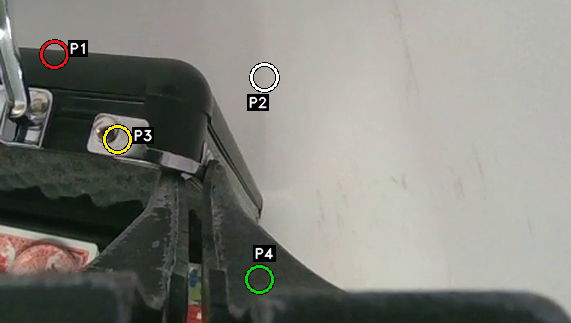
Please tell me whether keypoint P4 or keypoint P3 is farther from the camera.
keypoint P3

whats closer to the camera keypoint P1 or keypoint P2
keypoint P1

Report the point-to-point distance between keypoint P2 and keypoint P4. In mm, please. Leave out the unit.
316

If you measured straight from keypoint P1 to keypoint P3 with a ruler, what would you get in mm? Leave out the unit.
31

